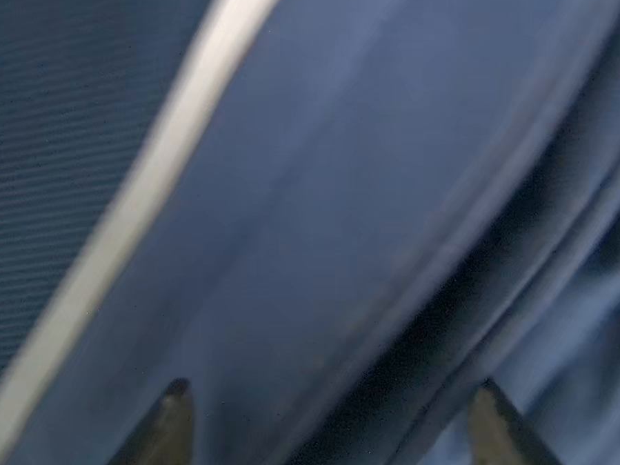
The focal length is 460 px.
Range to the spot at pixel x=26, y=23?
about 9.5 cm
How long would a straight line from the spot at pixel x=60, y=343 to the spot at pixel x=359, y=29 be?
about 9.8 cm
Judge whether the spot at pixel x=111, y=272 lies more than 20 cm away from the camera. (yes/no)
no
